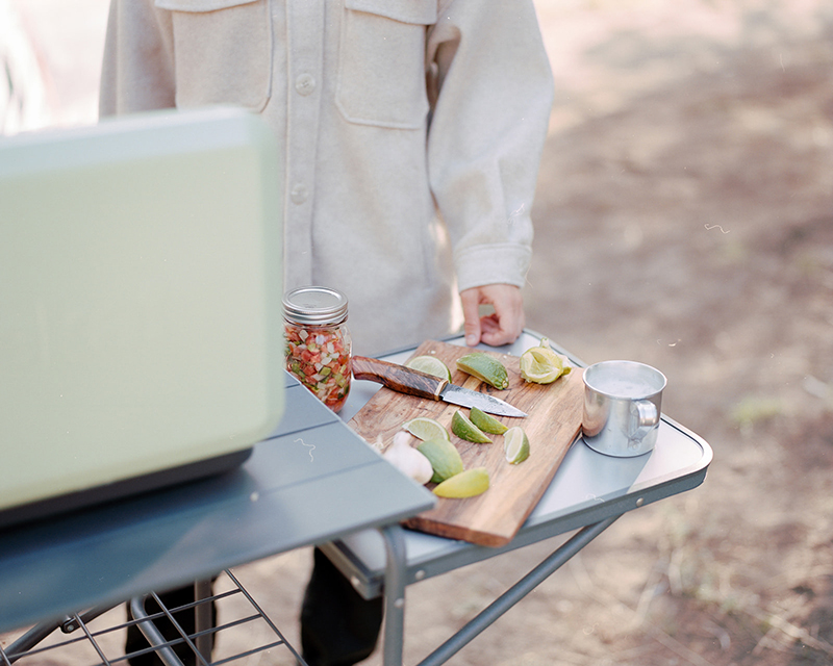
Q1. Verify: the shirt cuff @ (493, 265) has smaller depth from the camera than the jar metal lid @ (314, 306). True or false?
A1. False.

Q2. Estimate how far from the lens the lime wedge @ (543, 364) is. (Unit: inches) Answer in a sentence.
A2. The distance from the camera to the lime wedge @ (543, 364) is 60.2 inches.

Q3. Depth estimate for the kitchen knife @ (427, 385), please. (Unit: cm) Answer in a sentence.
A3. The estimated depth of the kitchen knife @ (427, 385) from the camera is 148.2 centimetres.

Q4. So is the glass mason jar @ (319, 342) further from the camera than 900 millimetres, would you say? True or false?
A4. True.

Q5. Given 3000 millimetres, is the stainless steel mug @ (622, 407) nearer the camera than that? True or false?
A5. True.

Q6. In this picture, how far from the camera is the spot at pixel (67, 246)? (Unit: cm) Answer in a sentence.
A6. Seen from the camera, the spot at pixel (67, 246) lies at a depth of 104.5 centimetres.

